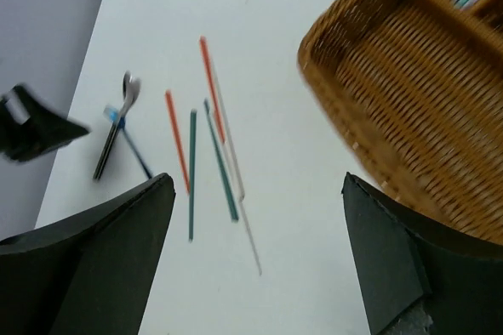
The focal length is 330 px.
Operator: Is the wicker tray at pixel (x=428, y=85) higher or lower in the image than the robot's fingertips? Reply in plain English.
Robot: In the image, the wicker tray at pixel (x=428, y=85) appears higher than the robot's fingertips.
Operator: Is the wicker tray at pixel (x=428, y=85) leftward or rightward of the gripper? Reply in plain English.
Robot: Should be right.
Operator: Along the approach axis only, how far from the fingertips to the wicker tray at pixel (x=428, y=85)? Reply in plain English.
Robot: Something like 15.8 centimeters.
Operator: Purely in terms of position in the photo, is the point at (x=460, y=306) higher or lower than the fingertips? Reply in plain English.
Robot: The point at (x=460, y=306) is lower in the photo.
